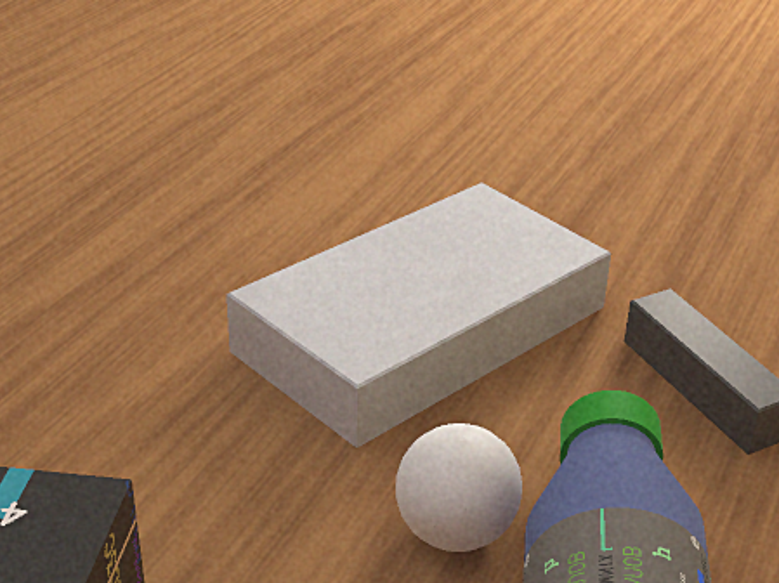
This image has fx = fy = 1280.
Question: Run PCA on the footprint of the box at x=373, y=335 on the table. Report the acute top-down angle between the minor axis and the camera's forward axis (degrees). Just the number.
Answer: 42

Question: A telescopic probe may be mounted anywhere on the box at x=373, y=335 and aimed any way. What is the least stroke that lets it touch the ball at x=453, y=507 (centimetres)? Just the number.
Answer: 2.9

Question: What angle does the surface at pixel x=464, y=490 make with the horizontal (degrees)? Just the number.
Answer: 50

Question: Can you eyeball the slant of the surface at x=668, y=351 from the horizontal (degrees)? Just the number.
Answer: 90

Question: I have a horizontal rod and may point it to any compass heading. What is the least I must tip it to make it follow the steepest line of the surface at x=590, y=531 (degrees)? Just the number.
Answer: 23

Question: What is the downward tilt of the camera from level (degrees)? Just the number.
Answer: 34

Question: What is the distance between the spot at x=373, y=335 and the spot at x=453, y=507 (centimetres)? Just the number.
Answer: 8.2

